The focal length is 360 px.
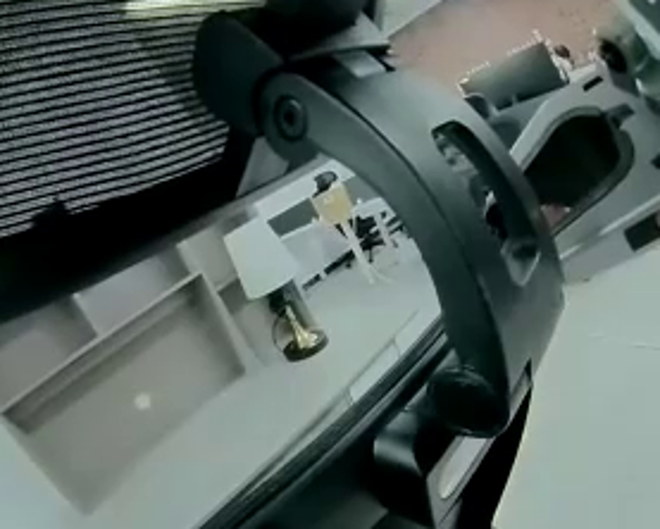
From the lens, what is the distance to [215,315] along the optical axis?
3.187 ft

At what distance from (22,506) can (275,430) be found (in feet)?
2.108

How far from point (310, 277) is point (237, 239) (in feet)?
13.135

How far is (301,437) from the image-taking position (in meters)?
0.650

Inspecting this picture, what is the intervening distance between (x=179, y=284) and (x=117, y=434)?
0.448 m

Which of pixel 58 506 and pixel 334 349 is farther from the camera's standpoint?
pixel 334 349

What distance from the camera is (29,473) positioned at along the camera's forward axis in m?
0.516

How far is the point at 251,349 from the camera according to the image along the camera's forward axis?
1.009 meters

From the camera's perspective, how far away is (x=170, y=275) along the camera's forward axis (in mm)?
906

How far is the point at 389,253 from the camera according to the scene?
4399 mm

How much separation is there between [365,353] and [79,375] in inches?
28.43

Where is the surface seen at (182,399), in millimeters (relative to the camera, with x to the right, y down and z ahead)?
(-406, 370, 902)

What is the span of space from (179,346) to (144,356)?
107 millimetres

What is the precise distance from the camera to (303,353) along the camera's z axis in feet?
3.187

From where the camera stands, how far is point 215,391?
38.02 inches

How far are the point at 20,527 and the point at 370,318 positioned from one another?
109.4cm

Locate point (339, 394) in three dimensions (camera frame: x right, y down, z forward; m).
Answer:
(0.030, 0.275, 0.761)

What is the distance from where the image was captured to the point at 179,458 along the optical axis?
2.296 feet

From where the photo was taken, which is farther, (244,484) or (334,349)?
(334,349)

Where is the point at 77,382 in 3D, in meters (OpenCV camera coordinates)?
(-0.619, 0.267, 0.710)
